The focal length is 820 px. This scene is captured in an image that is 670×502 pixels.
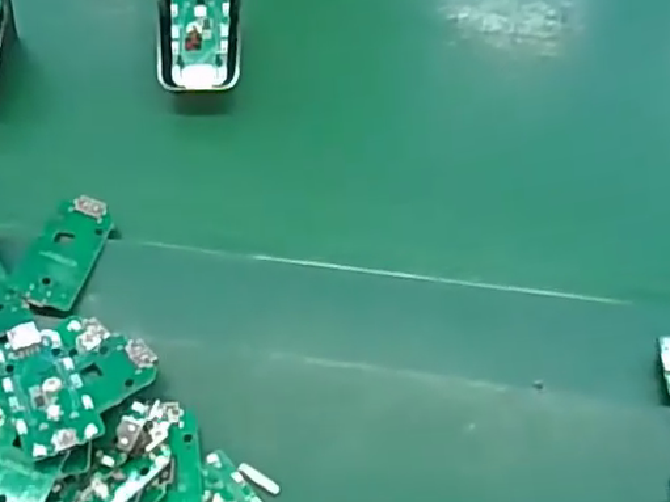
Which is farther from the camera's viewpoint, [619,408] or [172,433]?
[619,408]

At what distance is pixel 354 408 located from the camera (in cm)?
37.2

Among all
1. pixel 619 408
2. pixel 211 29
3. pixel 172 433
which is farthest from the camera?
pixel 211 29

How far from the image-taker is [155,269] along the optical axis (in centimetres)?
39.6

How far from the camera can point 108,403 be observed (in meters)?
0.330

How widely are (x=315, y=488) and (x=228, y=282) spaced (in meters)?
0.109

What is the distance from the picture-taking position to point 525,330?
38.7 centimetres

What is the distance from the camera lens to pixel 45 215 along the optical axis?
39.3 cm

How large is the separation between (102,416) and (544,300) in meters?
0.207

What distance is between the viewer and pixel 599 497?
354 millimetres

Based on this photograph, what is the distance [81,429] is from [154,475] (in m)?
0.035

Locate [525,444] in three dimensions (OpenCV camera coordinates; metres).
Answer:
(0.081, 0.085, 0.366)

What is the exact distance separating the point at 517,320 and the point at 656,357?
0.061 metres

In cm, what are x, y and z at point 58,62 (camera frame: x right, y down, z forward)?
(-16.3, -11.1, 46.8)

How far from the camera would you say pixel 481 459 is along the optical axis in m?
0.364

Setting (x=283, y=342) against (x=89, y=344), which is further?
(x=283, y=342)

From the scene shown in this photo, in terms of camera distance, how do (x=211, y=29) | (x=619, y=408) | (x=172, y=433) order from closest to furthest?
(x=172, y=433)
(x=619, y=408)
(x=211, y=29)

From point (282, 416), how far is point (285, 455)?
1.9 cm

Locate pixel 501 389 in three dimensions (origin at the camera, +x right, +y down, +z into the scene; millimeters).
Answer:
(73, 63, 376)

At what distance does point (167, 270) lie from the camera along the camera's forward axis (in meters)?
0.397

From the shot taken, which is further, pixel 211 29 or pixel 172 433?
pixel 211 29

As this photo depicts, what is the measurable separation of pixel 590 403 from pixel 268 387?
142mm

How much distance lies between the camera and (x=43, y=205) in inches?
15.69
